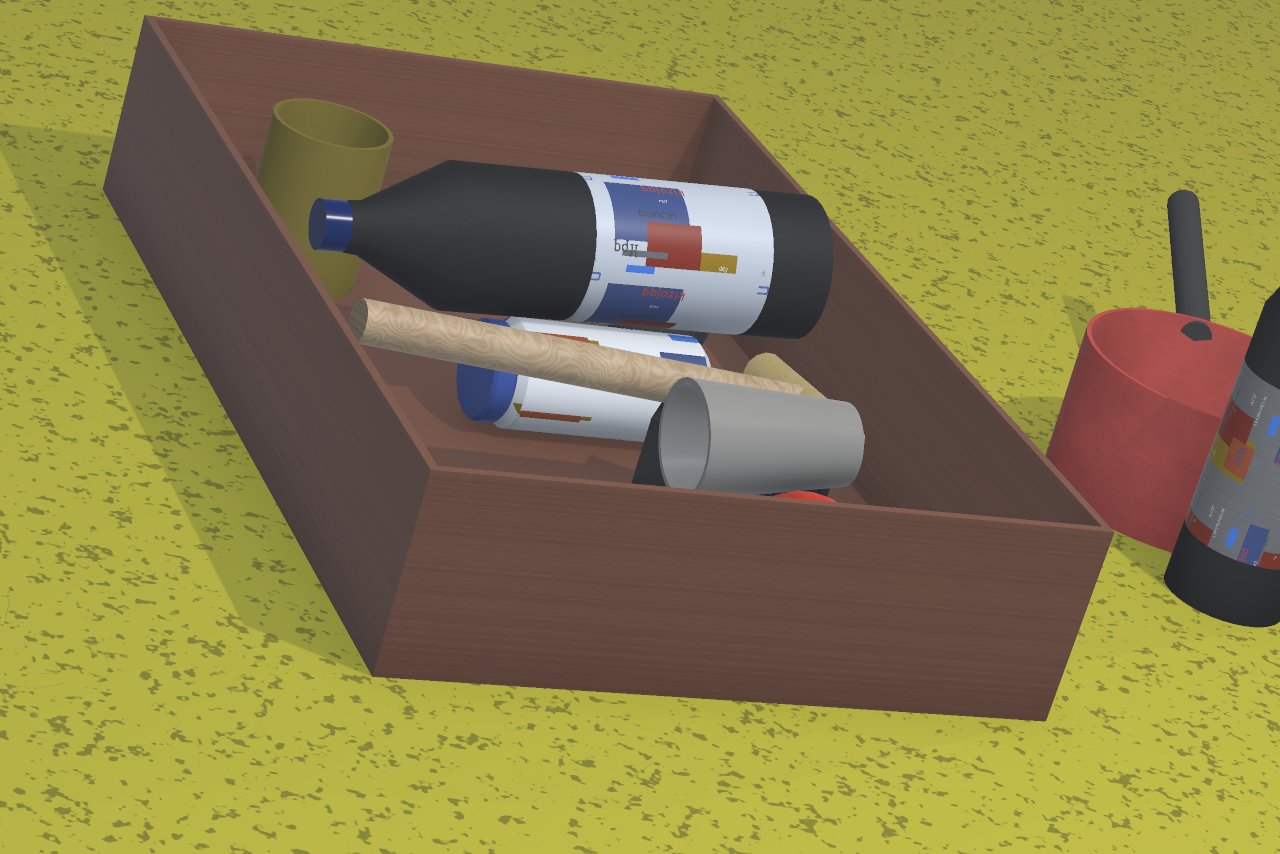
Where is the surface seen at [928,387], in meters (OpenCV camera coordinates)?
(0.170, -0.023, 2.304)

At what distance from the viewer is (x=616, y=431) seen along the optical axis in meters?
2.32

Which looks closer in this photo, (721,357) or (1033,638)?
(1033,638)

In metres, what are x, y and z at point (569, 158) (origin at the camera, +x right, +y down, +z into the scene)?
(-0.047, -0.177, 2.585)

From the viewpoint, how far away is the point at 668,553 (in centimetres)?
202.0

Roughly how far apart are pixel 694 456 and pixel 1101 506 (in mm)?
366

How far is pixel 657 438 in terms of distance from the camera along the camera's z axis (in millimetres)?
2214

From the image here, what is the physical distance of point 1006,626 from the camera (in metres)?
2.12

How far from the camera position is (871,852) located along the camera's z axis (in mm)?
1970

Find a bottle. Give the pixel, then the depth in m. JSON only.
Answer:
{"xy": [592, 248], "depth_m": 2.271}

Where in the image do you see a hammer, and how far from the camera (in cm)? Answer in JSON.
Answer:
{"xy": [551, 354], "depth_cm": 217.5}

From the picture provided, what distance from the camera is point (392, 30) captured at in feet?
9.59

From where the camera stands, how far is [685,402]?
217.2 centimetres

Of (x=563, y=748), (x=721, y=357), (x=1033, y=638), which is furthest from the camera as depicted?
(x=721, y=357)

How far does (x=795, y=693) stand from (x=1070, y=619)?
16.2cm

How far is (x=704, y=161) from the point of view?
2.60 meters

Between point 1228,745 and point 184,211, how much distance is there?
0.69 metres

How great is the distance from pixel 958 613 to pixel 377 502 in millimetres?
327

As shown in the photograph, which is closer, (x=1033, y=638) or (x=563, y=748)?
(x=563, y=748)
